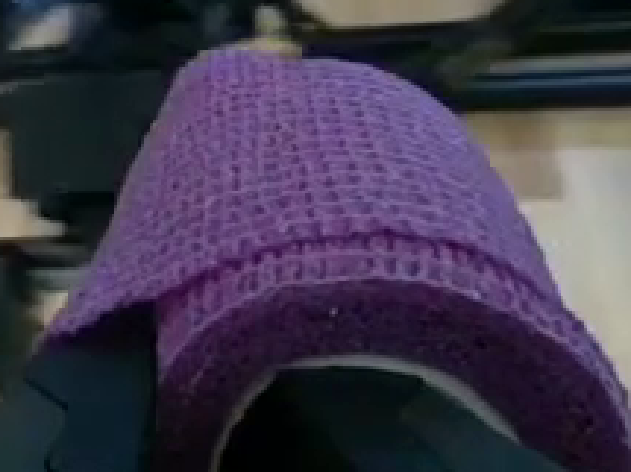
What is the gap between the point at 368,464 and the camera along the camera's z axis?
0.213ft

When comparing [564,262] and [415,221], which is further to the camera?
[564,262]

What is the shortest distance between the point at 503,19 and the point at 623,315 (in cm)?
19.0

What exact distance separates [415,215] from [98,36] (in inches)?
8.73

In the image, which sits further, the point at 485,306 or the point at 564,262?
the point at 564,262

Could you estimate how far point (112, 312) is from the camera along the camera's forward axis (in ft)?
0.28

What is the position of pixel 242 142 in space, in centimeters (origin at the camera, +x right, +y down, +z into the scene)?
(-0.8, -1.0, 10.5)

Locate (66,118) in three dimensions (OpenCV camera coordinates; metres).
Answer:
(-0.075, -0.035, 0.279)

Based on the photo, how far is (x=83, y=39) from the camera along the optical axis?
29.3cm

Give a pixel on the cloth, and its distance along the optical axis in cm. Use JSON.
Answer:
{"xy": [347, 309], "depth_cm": 8.3}

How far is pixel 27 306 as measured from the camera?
0.31 m

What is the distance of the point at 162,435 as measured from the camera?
8.3 centimetres

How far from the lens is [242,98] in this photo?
0.12 metres

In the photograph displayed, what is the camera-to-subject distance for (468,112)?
0.66 meters

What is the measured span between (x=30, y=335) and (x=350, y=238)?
243mm

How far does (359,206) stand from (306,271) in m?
0.01

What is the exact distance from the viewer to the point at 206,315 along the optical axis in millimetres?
82

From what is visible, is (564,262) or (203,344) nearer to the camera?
(203,344)
